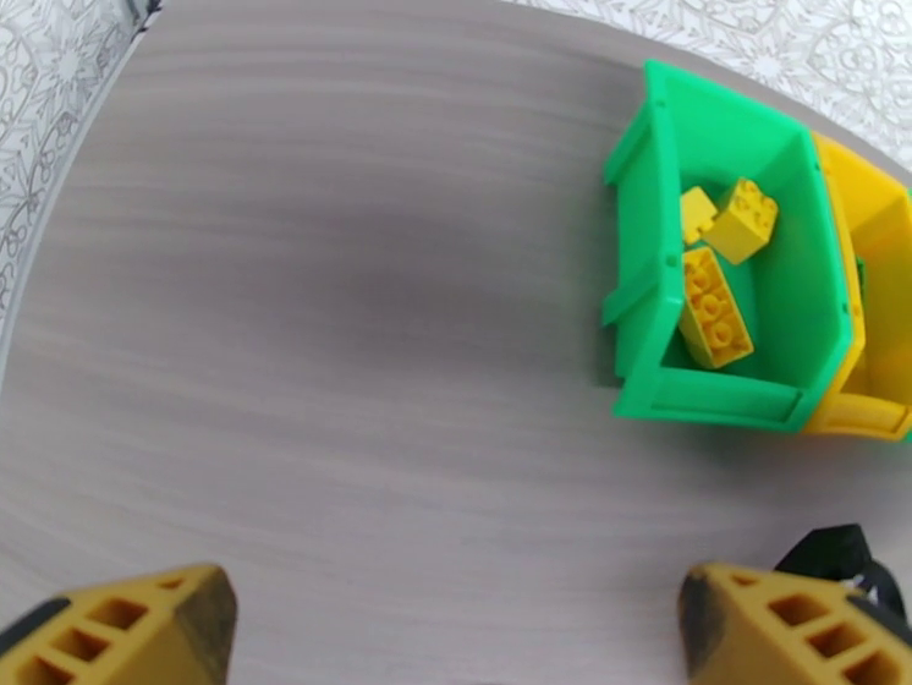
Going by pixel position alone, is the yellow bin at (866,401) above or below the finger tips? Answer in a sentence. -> The yellow bin at (866,401) appears above the finger tips in the picture.
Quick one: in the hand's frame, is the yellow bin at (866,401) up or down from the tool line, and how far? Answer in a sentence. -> The gripper should go 41 mm down.
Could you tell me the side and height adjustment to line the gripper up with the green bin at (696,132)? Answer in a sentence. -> Go 147 mm right and 85 mm up.
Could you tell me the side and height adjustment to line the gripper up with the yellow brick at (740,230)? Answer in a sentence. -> Go 170 mm right and 33 mm up.
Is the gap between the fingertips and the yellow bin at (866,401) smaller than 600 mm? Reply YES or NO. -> YES
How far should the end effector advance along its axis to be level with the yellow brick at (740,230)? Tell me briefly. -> 200 mm ahead.
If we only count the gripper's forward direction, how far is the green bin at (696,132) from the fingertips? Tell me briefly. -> 225 mm or so.
